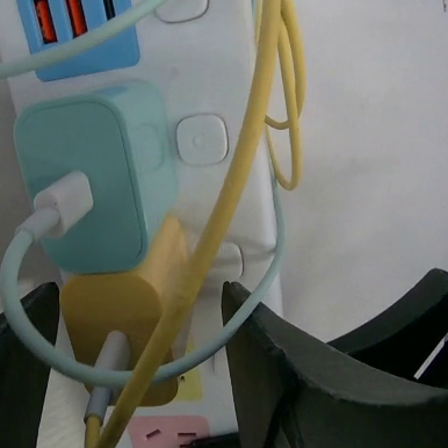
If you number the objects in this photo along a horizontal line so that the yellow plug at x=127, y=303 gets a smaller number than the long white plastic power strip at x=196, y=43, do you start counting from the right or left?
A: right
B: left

B

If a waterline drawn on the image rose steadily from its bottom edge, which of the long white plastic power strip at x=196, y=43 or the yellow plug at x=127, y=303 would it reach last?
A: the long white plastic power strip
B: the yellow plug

A

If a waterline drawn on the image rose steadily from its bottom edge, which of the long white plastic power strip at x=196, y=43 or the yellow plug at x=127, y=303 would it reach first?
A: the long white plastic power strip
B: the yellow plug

B

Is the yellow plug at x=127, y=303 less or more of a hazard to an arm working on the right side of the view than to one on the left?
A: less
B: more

A

